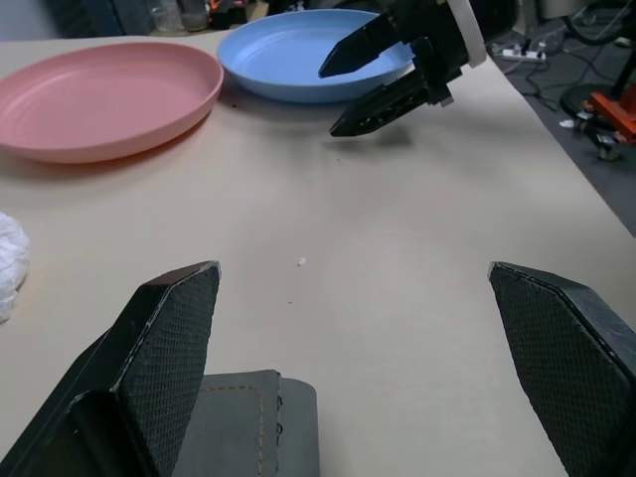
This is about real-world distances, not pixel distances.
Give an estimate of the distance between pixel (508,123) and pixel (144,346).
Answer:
approx 0.317 m
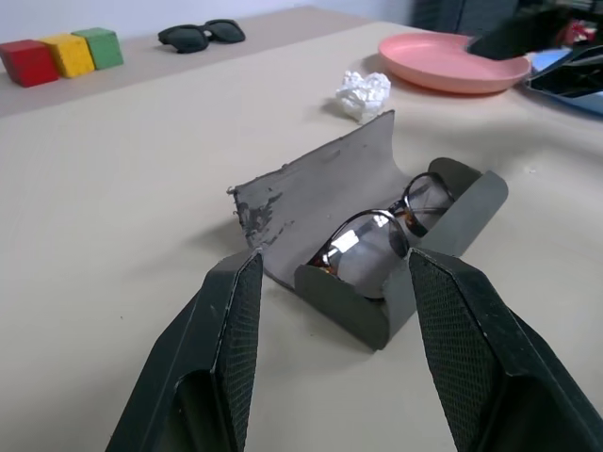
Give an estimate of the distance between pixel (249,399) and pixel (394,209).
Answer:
approx 0.165 m
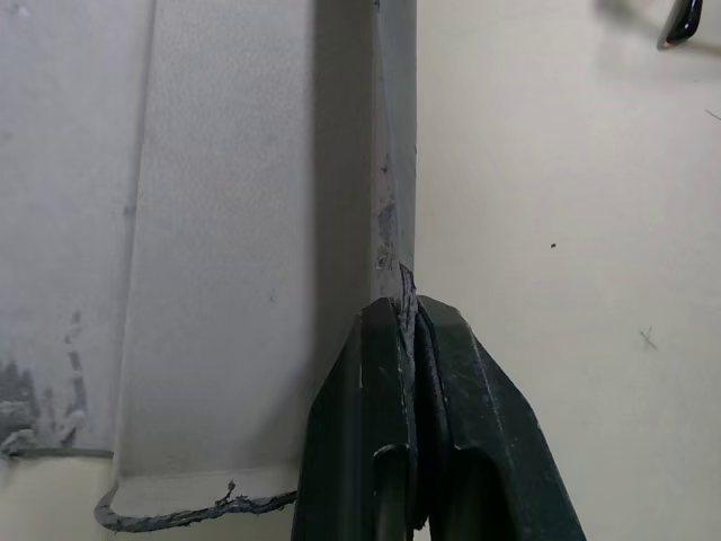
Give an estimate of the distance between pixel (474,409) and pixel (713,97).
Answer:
approx 0.112 m
